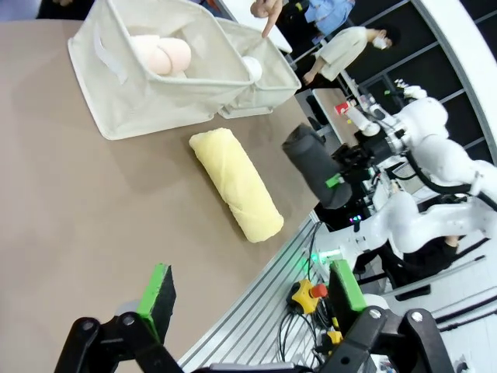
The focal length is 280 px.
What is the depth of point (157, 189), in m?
0.42
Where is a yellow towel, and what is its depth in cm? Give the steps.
Location: (237, 180)
Opposite edges: (207, 132), (271, 235)
Size in pixels = √((271 − 207)² + (235 − 132)²) = 121 px
True size ≈ 21.1 cm
Depth = focal length × true size / size in pixels = 280 × 21.1 / 121 = 48.8 cm
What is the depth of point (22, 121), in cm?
27.8
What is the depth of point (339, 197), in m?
0.64
